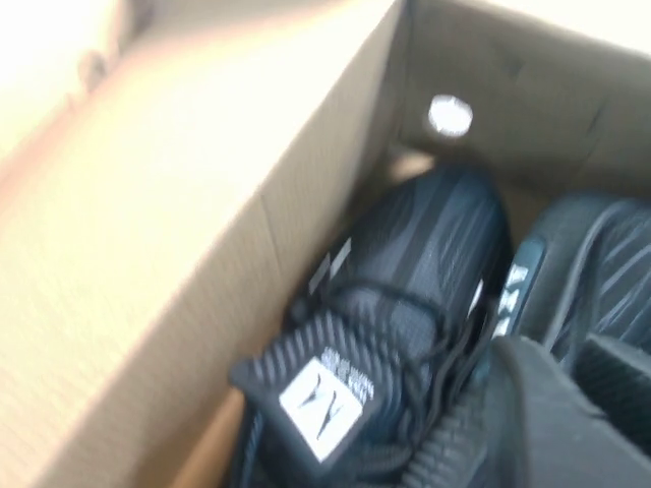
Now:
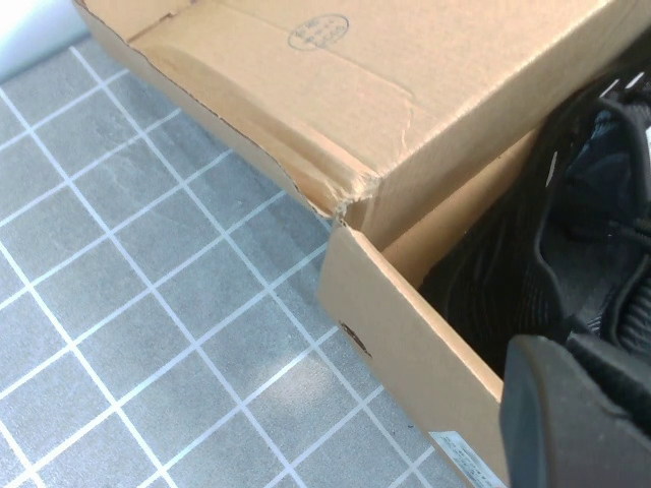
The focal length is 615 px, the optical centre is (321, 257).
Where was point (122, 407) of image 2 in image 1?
out of view
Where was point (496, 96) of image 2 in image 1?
[80, 410]
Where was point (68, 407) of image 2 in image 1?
out of view
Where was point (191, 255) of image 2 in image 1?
out of view
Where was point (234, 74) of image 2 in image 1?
out of view
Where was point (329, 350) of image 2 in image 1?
out of view
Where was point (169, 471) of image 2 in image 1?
out of view
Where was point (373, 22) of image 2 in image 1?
out of view
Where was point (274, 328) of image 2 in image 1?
out of view
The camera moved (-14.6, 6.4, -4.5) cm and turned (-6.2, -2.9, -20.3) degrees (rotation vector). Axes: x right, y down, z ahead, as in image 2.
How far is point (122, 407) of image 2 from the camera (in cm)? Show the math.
Match in image 1: out of view, so can't triangulate
Depth by eye: about 32.2 cm
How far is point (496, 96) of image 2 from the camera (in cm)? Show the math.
Match in image 1: (80, 410)
Lens distortion: small
With the camera's turn undone = (80, 410) rotated by (6.2, 2.9, 20.3) degrees = (92, 256)
Parallax in x = 92 - 496 = -404 px
Pixels from centre = 92 - 321 = -229 px
Depth = (focal length * move right - pixels from centre * move ahead) / parallax = (615 * (-14.6) - (-229) * (-4.5)) / (-404) = (-8979 - 1030.5) / (-404) = -10009.5 / (-404) = 24.8 cm
